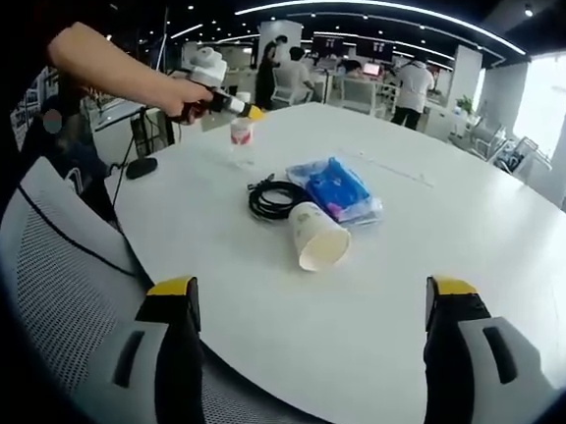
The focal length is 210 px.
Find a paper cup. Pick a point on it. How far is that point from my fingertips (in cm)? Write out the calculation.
Where the fingertips would meet: at (329, 274), depth: about 12.8 cm
Paper cup: at (322, 240), depth: about 25.2 cm
Ahead = object depth - fingertip depth = 25.2 - 12.8 = 12.4 cm
Right of the fingertips: about 0.2 cm
Down from the fingertips: about 0.8 cm
Straight-line distance = sqrt(ahead^2 + right^2 + down^2) = sqrt(12.4^2 + 0.2^2 + 0.8^2) = 12.4 cm
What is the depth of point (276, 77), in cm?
283.5
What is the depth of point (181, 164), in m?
0.466
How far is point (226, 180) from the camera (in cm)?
43.0
